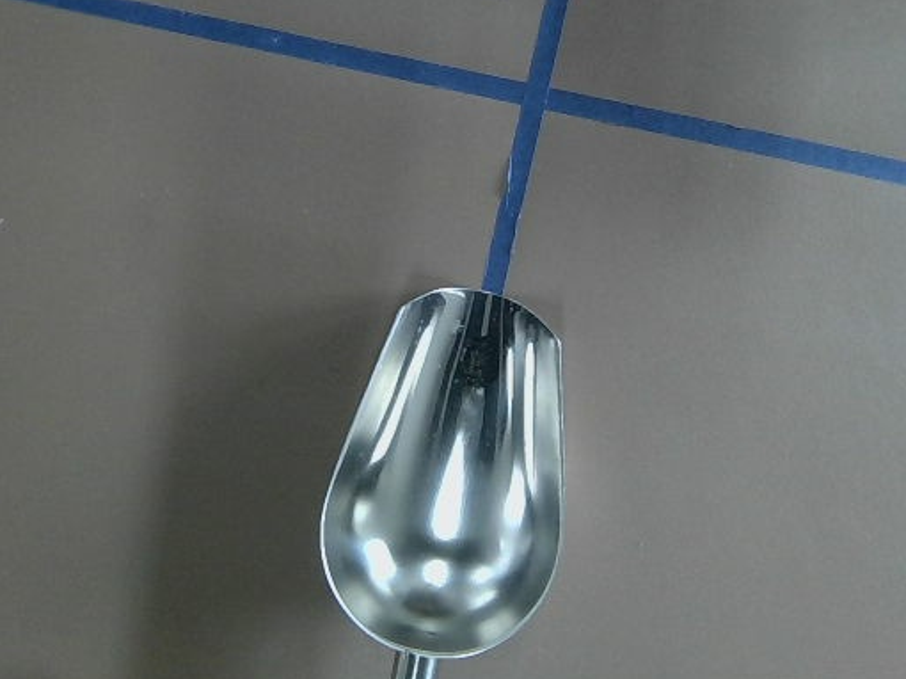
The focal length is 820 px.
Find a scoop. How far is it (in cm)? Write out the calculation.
Position in the image: (439, 537)
Endpoints: (441, 290), (441, 656)
Span in the image = 656 - 290 = 366 px
True span ~ 14.8 cm
Distance = focal length * true span / span in the image = 820 * 14.8 / 366 = 33.2 cm
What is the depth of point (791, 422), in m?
0.368
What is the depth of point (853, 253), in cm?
36.6
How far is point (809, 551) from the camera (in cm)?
36.9
